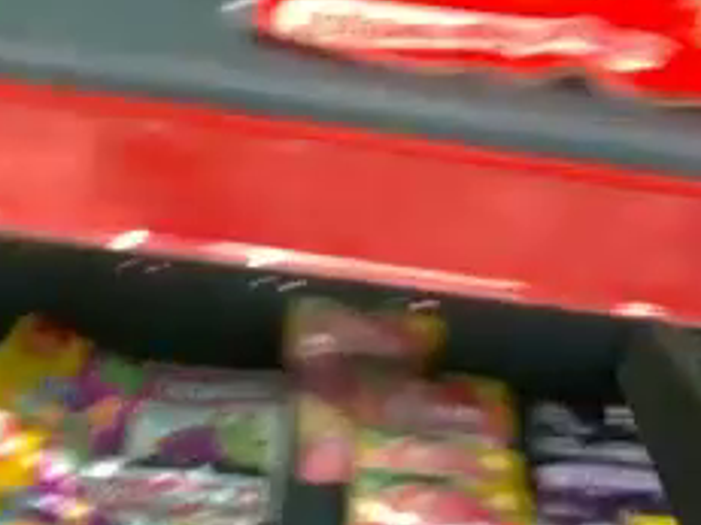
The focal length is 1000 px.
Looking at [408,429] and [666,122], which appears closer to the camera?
[666,122]

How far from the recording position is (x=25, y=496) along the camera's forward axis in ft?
1.97

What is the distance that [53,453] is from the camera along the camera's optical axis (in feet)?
2.06

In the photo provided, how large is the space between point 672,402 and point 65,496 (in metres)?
0.54

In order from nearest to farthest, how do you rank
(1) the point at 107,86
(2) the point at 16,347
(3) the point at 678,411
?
1. (3) the point at 678,411
2. (1) the point at 107,86
3. (2) the point at 16,347

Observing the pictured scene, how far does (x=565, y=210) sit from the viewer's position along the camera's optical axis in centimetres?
28.9

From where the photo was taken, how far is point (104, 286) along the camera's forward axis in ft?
2.34

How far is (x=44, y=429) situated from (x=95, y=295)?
0.12 metres

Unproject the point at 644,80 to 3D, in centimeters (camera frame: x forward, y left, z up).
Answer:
(31.1, -8.0, 4.9)

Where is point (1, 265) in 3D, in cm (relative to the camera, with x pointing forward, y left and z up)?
(69.3, 24.7, -0.1)

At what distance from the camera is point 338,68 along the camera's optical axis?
29.2 centimetres

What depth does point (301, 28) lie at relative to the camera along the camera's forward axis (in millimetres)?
296

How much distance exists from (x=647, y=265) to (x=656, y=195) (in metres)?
0.02

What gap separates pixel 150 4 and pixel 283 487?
0.44 m

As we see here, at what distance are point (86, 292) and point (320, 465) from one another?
0.21 meters

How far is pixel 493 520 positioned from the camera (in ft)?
2.13

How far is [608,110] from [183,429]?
43.9 cm

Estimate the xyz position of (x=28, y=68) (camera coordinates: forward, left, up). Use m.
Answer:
(0.263, 0.084, 0.051)

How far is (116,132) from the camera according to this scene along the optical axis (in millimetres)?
266

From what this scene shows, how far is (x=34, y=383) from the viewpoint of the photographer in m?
0.66

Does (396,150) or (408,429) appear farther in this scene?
(408,429)

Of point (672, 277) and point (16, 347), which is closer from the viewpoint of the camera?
point (672, 277)

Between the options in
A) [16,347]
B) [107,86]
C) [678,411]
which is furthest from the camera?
[16,347]
